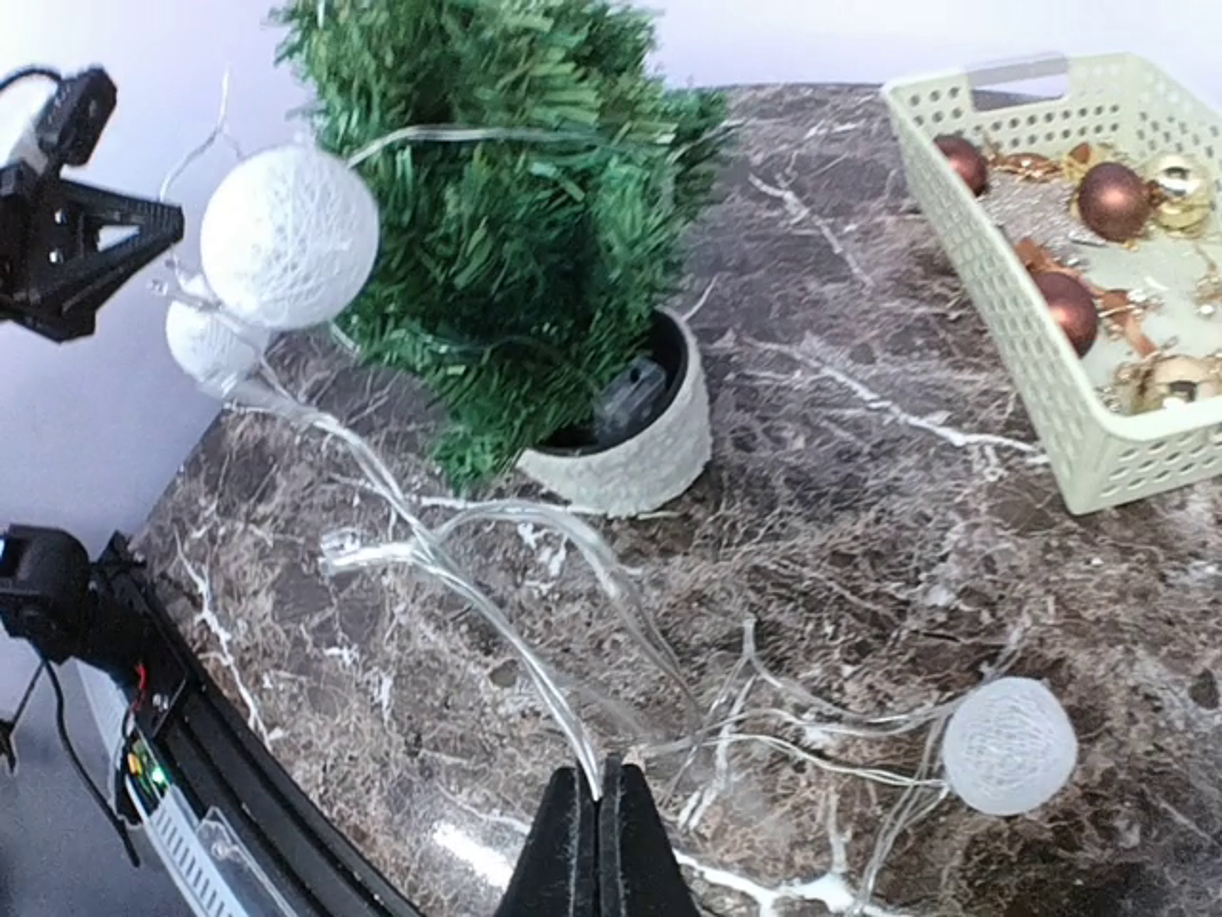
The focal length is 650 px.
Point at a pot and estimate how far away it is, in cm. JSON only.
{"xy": [634, 476], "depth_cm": 30.8}
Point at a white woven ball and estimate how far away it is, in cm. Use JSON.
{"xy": [218, 354], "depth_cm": 25.7}
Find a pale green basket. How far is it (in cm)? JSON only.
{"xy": [1110, 459], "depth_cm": 19.7}
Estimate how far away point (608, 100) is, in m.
0.179
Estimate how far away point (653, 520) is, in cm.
33.9
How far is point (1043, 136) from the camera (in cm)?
34.4
